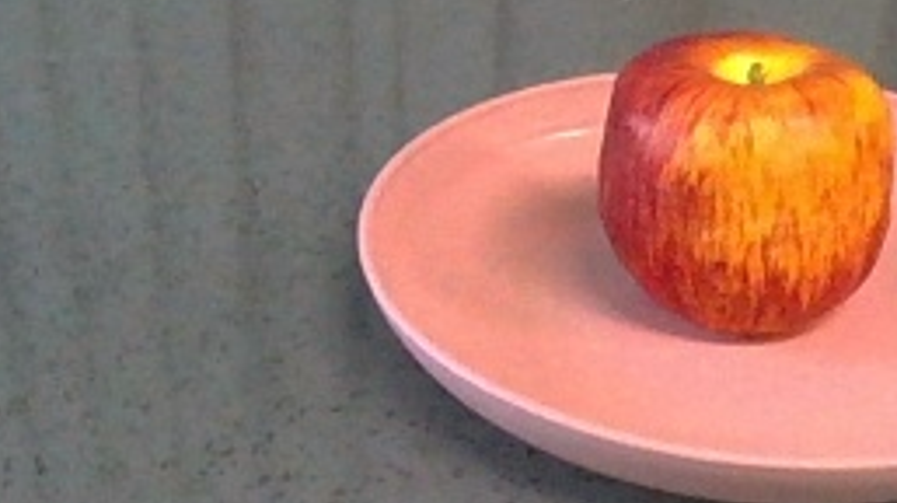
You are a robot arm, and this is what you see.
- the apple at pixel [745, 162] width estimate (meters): 0.067
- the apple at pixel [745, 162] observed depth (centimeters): 30.7
